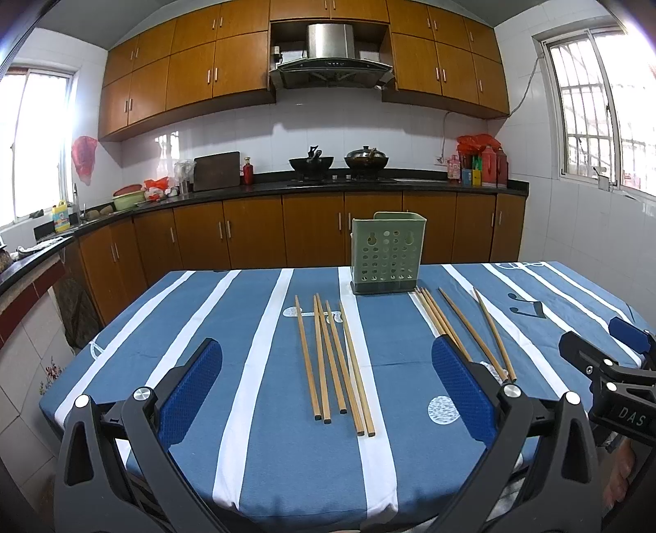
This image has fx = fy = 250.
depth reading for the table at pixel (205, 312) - 16 in.
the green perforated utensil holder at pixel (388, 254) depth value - 18 in.
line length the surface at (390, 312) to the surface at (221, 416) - 12 in.
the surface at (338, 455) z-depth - 7 in.
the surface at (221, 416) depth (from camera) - 8 in.
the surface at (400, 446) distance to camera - 7 in.
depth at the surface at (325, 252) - 64 in.
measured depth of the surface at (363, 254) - 17 in.
